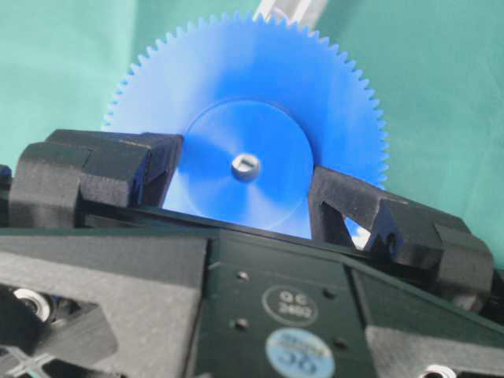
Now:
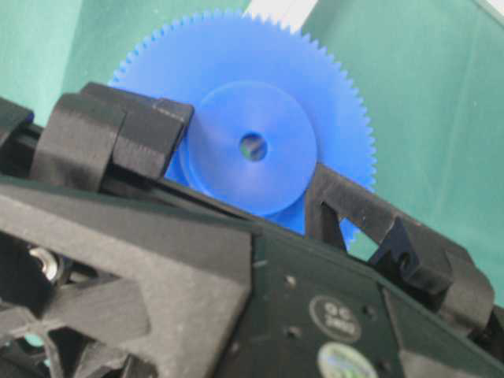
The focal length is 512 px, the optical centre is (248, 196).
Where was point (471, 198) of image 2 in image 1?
[485, 100]
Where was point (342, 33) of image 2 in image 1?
out of view
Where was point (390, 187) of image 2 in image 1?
[412, 84]
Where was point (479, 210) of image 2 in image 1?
[489, 112]
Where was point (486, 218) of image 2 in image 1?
[494, 120]
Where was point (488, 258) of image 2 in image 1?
[489, 156]
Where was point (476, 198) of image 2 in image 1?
[490, 100]
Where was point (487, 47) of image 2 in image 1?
out of view
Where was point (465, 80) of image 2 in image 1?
out of view
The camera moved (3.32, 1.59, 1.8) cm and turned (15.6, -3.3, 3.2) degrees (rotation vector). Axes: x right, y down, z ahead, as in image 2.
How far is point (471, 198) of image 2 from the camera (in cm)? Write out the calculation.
Same point in image 1: (485, 100)
Lens distortion: small
With the camera's turn undone = (485, 100) rotated by (-15.6, 3.3, -3.2) degrees = (515, 226)
Disparity in x = 515 − 471 = 44 px
Pixels from centre = 515 − 248 = 267 px
Depth = (focal length × move right − pixels from centre × move ahead) ÷ disparity = (512 × 3.32 − 267 × 1.8) ÷ 44 = (1699.84 − 480.6) ÷ 44 = 1219.24 ÷ 44 = 27.7 cm
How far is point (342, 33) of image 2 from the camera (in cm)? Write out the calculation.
Same point in image 1: out of view, so can't triangulate
Depth by eye ≈ 27.5 cm
